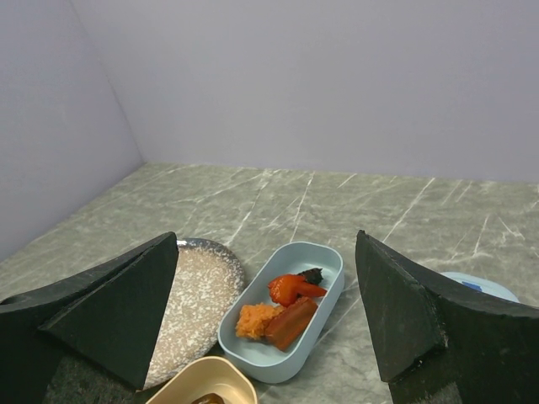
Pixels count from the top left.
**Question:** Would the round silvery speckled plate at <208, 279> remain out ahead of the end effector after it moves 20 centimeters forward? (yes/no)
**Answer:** no

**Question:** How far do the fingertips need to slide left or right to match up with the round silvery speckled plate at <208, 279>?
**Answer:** left 9.8 centimeters

